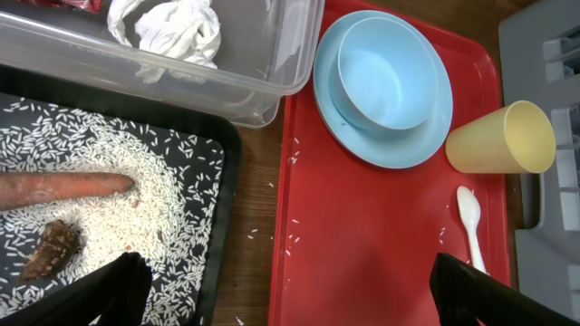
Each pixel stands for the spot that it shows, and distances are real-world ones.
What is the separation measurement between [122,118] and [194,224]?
11.1 centimetres

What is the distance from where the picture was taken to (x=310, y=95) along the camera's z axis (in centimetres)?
31.7

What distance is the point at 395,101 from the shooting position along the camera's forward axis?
34.6 cm

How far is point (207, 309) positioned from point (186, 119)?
0.504ft

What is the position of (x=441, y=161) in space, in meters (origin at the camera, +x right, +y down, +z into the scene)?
(0.187, -0.003, 0.361)

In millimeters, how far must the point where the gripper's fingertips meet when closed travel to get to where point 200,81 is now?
156

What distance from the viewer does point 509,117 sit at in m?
0.313

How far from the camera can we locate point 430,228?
34.1 cm

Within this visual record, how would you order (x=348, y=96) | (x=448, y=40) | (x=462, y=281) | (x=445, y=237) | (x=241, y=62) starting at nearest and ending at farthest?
(x=462, y=281) → (x=348, y=96) → (x=241, y=62) → (x=445, y=237) → (x=448, y=40)

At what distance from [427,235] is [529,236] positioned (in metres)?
0.151

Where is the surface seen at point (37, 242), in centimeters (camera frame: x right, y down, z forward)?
(-19.2, 5.9, 22.1)

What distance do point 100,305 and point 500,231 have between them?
16.91 inches

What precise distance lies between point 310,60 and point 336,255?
0.634 ft

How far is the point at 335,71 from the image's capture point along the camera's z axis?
0.942 ft

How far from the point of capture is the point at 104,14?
25.7 centimetres

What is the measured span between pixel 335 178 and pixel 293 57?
0.137 meters

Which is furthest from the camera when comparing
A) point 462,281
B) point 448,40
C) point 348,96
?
point 448,40

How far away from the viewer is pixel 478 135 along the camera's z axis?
0.317m

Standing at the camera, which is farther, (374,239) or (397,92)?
(397,92)

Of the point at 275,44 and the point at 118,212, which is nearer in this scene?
the point at 118,212

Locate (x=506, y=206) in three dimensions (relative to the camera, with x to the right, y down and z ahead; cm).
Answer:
(29.1, 5.6, 39.2)

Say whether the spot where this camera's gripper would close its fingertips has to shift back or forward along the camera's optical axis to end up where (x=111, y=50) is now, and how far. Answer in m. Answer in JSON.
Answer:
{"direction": "forward", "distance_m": 0.072}

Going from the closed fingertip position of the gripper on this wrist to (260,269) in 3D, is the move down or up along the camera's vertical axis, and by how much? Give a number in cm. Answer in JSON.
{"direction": "down", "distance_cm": 6.5}

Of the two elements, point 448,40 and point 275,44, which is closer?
point 275,44

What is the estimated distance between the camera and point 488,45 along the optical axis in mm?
430

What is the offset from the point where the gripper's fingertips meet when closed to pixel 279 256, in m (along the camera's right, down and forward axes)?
(-0.009, 0.054, 0.182)

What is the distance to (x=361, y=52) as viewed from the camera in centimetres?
34.3
